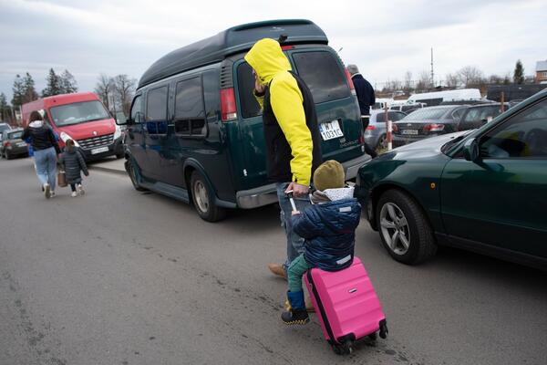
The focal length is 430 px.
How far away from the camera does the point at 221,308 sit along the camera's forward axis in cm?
355

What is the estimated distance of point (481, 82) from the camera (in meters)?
66.3

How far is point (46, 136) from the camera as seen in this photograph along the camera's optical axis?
363 inches

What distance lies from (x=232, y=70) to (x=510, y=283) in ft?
11.6

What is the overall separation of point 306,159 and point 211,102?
265 centimetres

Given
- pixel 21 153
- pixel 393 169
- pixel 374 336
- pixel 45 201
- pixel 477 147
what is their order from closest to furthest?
1. pixel 374 336
2. pixel 477 147
3. pixel 393 169
4. pixel 45 201
5. pixel 21 153

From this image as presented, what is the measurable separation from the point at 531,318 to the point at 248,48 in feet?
12.8

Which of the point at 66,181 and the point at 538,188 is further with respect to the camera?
the point at 66,181

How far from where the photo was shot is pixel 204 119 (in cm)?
541

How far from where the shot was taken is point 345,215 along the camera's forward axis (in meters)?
2.62

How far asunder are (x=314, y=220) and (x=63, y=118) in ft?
50.4

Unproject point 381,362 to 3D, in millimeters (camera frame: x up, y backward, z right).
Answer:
(-1103, -2648, 662)

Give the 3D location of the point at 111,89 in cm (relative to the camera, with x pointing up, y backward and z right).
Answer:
(1507, -7038, -2635)

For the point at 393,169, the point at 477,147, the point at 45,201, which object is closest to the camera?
the point at 477,147

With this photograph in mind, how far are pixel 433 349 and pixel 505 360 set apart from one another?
15.8 inches

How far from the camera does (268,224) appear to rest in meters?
5.90

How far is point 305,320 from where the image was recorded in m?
3.04

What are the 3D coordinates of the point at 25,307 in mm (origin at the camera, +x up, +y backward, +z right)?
(-1114, -3842, -2200)

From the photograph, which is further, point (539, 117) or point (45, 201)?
point (45, 201)

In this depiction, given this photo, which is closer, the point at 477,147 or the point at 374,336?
the point at 374,336

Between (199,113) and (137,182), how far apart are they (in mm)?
3962

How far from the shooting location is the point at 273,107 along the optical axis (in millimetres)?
2963

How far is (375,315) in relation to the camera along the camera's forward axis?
2729mm
